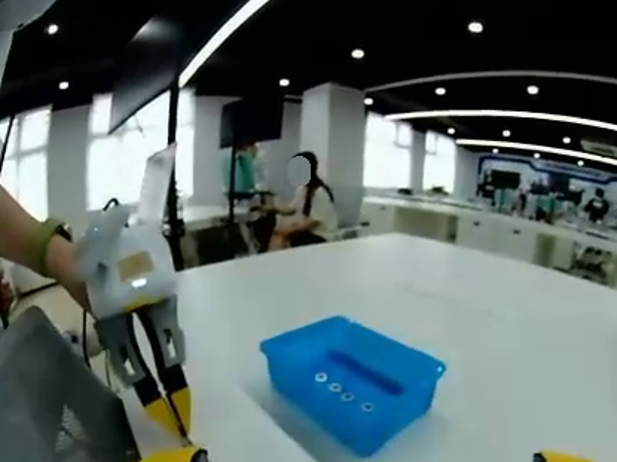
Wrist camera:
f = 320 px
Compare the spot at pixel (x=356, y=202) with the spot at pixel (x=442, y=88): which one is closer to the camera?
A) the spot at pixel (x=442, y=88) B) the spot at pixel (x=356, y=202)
B
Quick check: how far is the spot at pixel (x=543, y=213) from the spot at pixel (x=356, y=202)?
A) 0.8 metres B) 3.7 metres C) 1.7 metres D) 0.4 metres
B
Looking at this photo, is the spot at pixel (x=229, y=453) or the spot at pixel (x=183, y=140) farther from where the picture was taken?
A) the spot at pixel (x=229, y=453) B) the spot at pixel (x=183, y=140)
B
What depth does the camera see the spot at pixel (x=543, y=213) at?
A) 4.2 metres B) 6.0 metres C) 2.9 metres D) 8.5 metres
A
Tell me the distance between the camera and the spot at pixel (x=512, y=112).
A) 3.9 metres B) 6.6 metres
A
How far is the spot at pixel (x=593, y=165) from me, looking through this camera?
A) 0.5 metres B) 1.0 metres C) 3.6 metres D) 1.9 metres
C
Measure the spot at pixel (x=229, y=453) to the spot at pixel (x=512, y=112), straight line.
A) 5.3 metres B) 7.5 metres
A
